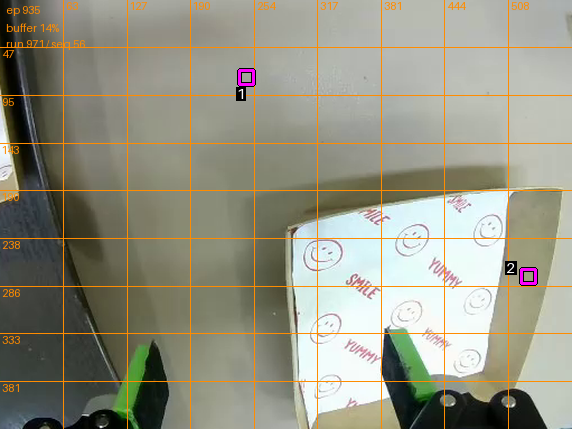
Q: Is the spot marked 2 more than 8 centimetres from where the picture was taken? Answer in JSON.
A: {"result": true}
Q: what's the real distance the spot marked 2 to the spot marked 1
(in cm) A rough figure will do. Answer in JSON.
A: {"result_cm": 17}
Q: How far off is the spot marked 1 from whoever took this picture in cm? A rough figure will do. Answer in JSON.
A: {"result_cm": 15}
